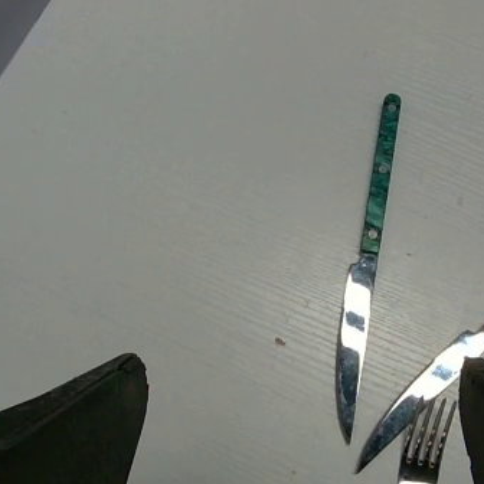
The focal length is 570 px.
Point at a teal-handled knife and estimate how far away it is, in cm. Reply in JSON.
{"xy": [362, 277], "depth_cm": 36.4}
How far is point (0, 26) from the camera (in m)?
0.392
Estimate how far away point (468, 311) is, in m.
0.365
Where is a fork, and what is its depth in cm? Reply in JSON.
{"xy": [422, 454], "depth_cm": 34.2}
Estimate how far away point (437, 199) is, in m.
0.380
